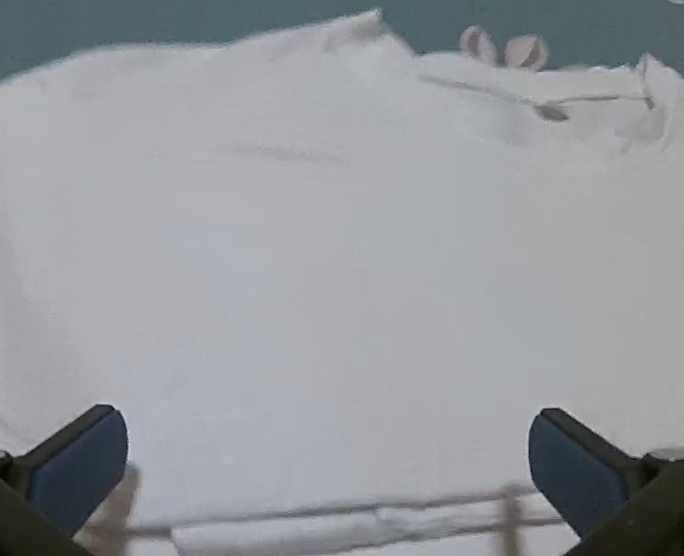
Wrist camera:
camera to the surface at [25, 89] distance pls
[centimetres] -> about 22.7 centimetres
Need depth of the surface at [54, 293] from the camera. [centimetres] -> about 17.8 centimetres
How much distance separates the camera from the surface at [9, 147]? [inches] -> about 8.1 inches
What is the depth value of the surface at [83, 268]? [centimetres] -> about 18.6 centimetres
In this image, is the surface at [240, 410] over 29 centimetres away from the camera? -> nope
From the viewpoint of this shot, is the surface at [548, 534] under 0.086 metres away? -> nope
